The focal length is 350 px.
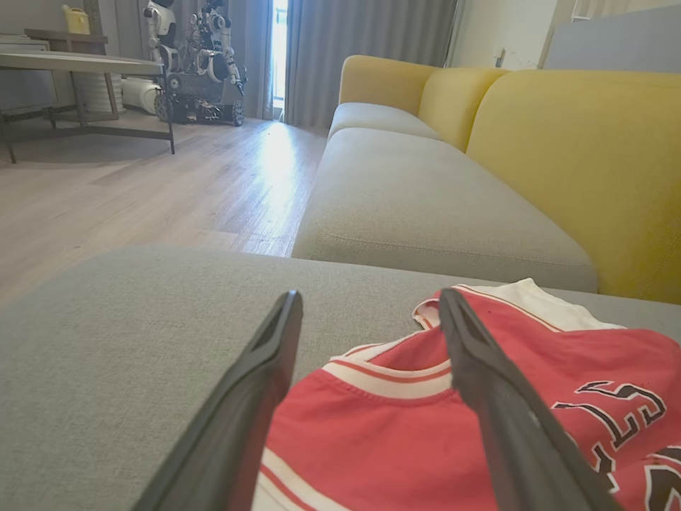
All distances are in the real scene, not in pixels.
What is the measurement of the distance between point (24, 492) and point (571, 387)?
336 mm

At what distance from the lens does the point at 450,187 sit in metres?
0.80

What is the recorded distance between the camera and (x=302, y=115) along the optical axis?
11.426ft

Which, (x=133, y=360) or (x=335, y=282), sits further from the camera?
(x=335, y=282)

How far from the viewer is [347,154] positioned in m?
1.00

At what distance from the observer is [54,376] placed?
23.8 centimetres

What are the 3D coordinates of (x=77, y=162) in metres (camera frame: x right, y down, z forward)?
(-1.263, -0.446, 1.748)

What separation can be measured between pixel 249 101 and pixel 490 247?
3376mm

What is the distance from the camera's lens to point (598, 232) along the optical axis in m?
0.65

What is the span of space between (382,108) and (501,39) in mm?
793

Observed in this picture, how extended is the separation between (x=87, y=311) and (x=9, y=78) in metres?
2.31

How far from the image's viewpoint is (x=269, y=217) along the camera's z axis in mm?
1440

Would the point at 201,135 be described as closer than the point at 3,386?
No

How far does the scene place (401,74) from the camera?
2.55 metres

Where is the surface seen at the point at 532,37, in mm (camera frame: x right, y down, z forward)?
(932, -1067, 1629)

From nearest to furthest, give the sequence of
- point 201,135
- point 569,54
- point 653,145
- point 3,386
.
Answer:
point 3,386
point 653,145
point 569,54
point 201,135

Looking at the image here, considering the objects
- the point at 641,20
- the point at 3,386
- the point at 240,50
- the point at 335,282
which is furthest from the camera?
the point at 240,50

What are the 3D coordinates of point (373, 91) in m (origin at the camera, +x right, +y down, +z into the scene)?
(0.252, -1.240, 2.649)

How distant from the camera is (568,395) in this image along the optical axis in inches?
8.87

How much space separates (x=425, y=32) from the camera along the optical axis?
3.14 meters

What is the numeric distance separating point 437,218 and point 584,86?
1.874 ft

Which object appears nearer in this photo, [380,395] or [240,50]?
[380,395]

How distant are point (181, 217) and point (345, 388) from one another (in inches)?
50.85
